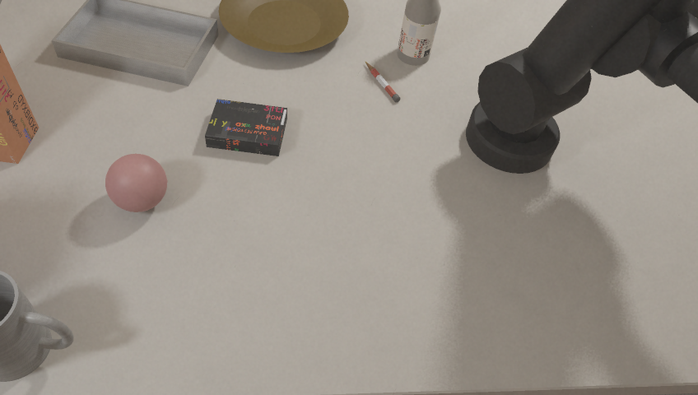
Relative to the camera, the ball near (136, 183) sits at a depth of 25 inches.
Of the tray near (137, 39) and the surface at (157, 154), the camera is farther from the tray near (137, 39).
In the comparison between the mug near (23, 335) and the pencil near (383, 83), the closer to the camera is the mug.
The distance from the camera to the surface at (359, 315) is 25 inches.
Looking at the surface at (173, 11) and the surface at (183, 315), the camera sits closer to the surface at (183, 315).
